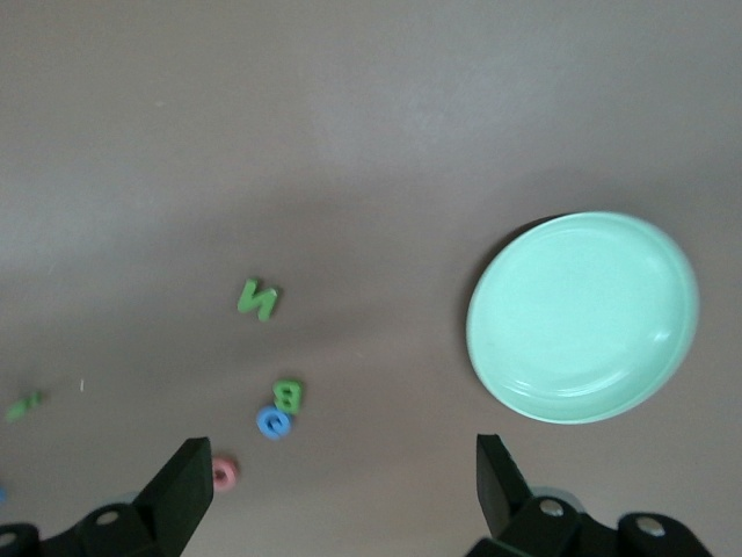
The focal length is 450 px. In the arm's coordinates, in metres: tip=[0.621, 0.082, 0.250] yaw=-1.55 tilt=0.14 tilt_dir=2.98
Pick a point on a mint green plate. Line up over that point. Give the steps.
Mint green plate: at (581, 324)
Going straight down, the gripper lands at: (365, 277)
Offset right in the picture ≈ 0.200 m
Offset up in the picture ≈ -0.046 m
Picture right, in the arm's axes = (cos(yaw), sin(yaw)) = (cos(-1.55), sin(-1.55)) = (0.021, -1.000)
Picture up, in the arm's axes = (-sin(yaw), cos(yaw)) = (1.000, 0.021)
Move = offset right × picture right + offset up × picture up = 0.200 × (0.021, -1.000) + (-0.046) × (1.000, 0.021) = (-0.042, -0.201) m
New position = tip + move = (0.621, 0.082) + (-0.042, -0.201) = (0.579, -0.119) m
Distance to move = √((-0.042)² + (-0.201)²) = 0.205 m
Lined up to begin with (within 0.02 m)? 0.205 ≥ 0.02, so no
